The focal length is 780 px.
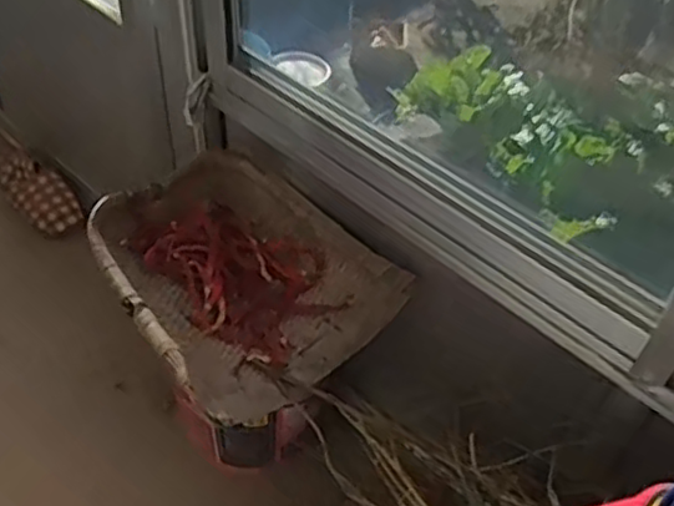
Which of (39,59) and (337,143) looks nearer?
(337,143)

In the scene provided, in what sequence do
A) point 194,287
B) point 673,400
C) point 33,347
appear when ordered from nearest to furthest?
point 673,400, point 194,287, point 33,347

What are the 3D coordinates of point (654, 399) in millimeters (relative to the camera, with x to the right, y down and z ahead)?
(352, 165, 921)

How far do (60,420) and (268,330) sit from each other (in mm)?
572

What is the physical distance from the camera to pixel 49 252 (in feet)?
6.077

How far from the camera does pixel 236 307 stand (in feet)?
4.187

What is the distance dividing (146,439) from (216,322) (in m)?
0.392

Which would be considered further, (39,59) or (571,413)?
(39,59)

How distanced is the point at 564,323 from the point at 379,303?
0.313 metres

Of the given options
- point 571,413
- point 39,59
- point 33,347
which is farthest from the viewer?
point 39,59

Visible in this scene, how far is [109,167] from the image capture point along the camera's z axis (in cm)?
196.7

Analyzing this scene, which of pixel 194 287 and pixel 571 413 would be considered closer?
pixel 571 413

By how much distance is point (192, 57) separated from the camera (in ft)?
4.461

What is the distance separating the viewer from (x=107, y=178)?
2.012m

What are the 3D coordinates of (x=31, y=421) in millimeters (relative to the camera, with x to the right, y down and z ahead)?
(-604, 335, 1488)

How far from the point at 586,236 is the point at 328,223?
1639mm

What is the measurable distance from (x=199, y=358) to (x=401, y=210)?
1.174 feet

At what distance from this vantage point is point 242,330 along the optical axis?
1.206 meters

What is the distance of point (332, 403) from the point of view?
43.39 inches

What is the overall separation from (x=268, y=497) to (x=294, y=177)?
0.566m

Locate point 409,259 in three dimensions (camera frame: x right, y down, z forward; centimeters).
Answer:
(10.7, 1.1, 120.7)

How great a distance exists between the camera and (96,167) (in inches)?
79.41

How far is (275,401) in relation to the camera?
1103mm
